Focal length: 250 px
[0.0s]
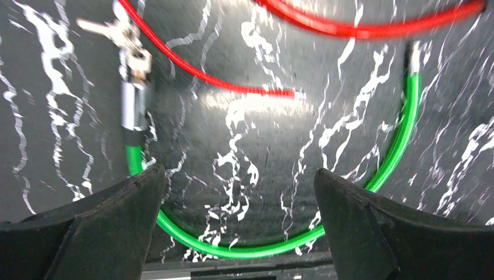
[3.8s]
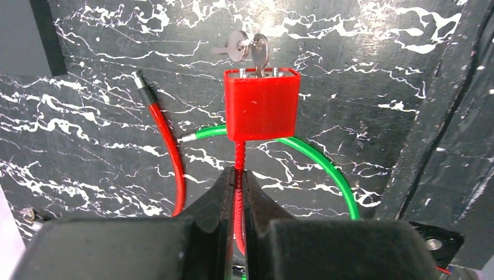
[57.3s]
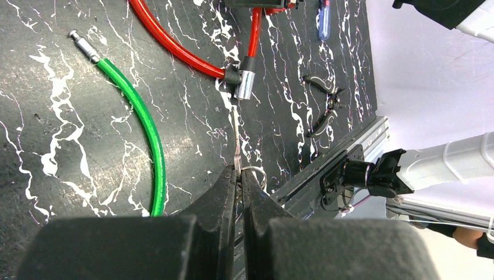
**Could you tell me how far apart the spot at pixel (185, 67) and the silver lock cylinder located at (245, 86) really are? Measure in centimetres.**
8.8

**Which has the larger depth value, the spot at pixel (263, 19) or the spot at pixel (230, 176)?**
spot at pixel (263, 19)

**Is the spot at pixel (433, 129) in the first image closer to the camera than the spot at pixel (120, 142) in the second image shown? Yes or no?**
Yes.

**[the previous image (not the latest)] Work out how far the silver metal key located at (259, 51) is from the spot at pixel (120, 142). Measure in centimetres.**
35.8

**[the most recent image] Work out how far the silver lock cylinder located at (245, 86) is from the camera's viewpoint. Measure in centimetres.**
35.8

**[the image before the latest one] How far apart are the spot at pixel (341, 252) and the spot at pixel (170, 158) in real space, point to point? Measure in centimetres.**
38.1

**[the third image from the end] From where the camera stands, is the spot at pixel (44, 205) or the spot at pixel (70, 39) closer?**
spot at pixel (70, 39)

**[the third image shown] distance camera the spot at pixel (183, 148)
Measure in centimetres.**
32.1

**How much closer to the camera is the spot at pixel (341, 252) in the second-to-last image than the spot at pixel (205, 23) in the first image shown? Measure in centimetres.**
17.3

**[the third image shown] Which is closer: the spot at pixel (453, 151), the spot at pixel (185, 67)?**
spot at pixel (185, 67)

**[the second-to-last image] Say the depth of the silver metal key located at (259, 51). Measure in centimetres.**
10.9

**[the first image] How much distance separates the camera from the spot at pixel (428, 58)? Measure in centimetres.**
25.9

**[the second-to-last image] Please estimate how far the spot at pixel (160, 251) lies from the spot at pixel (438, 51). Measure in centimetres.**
33.1

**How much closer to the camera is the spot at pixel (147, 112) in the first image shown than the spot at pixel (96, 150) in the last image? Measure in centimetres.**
4.0

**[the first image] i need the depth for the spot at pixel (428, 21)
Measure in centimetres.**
23.2

